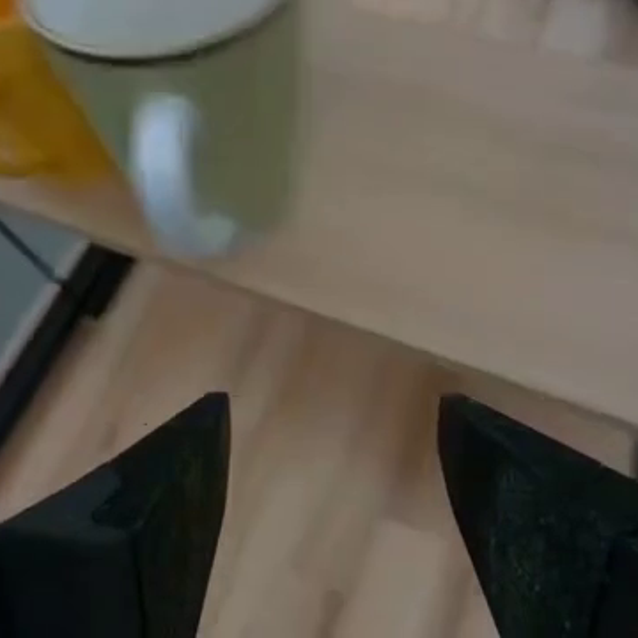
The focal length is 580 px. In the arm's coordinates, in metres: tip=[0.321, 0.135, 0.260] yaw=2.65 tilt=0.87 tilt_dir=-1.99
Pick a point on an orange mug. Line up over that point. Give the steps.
Orange mug: at (23, 133)
Where the gripper would land: (350, 577)
Error right in the image ≈ -0.132 m
Error up in the image ≈ 0.156 m
Image right, in the arm's axes = (cos(yaw), sin(yaw)) = (cos(2.65), sin(2.65)) = (-0.882, 0.472)
Image up, in the arm's axes = (-sin(yaw), cos(yaw)) = (-0.472, -0.882)
Move = error right · image right + error up · image up = -0.132 · (-0.882, 0.472) + 0.156 · (-0.472, -0.882) = (0.043, -0.200) m
New position = tip + move = (0.321, 0.135) + (0.043, -0.200) = (0.364, -0.065) m
Distance to move = √(0.043² + (-0.200)²) = 0.205 m
Lined up before moving (within 0.02 m)? 0.205 ≥ 0.02, so no
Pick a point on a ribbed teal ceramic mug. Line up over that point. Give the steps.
Ribbed teal ceramic mug: at (176, 68)
Where the gripper would land: (350, 577)
Error right in the image ≈ -0.045 m
Error up in the image ≈ 0.111 m
Image right, in the arm's axes = (cos(yaw), sin(yaw)) = (cos(2.65), sin(2.65)) = (-0.882, 0.472)
Image up, in the arm's axes = (-sin(yaw), cos(yaw)) = (-0.472, -0.882)
Move = error right · image right + error up · image up = -0.045 · (-0.882, 0.472) + 0.111 · (-0.472, -0.882) = (-0.013, -0.119) m
New position = tip + move = (0.321, 0.135) + (-0.013, -0.119) = (0.308, 0.016) m
Distance to move = √((-0.013)² + (-0.119)²) = 0.120 m
Lined up before moving (within 0.02 m)? 0.120 ≥ 0.02, so no
